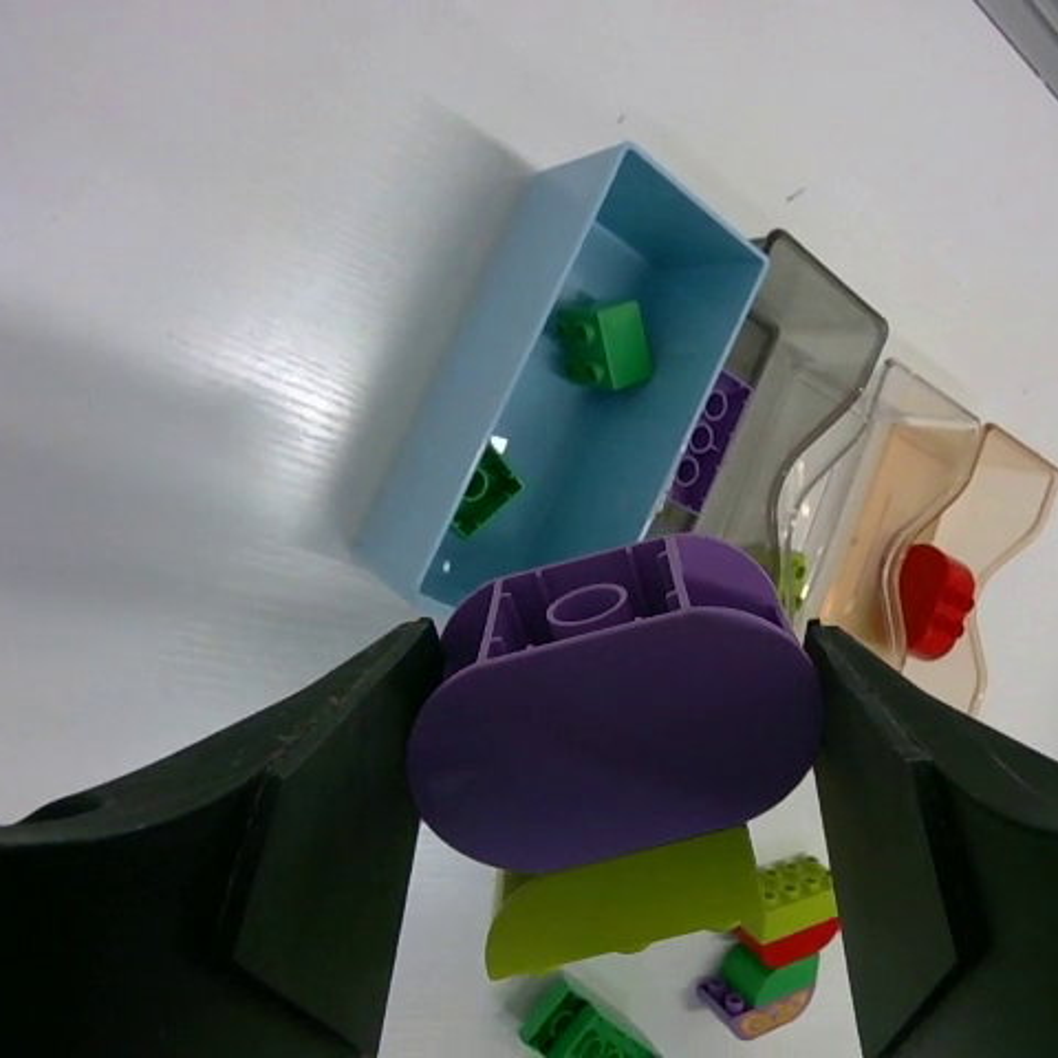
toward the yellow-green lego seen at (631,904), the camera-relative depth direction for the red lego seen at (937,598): closer
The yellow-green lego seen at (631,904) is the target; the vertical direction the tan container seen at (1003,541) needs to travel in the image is down.
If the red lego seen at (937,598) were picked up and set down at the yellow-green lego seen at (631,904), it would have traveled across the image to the left.
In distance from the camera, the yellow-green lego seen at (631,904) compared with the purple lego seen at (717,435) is closer.
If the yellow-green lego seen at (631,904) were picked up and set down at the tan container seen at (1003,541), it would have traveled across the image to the right.
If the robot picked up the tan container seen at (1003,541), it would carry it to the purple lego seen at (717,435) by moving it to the left in the frame.
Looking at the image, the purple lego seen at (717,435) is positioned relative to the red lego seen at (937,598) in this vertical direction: up.
